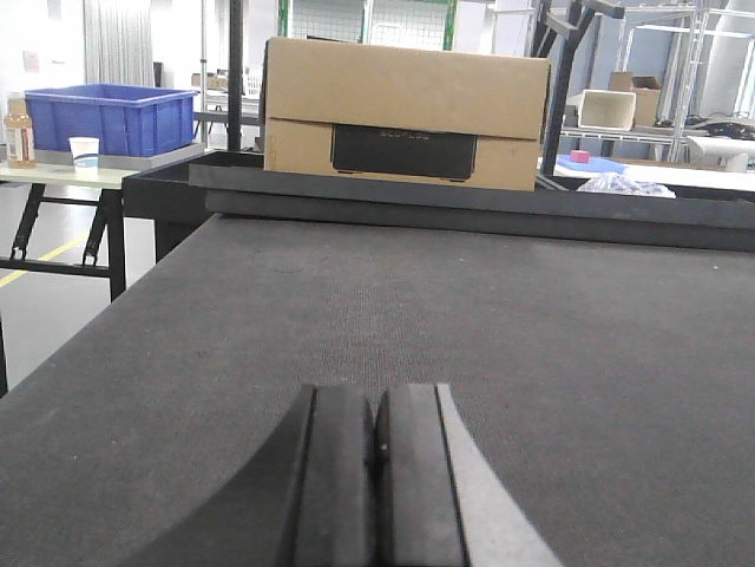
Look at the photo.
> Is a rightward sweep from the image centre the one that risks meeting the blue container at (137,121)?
No.
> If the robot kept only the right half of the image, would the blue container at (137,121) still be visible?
No.
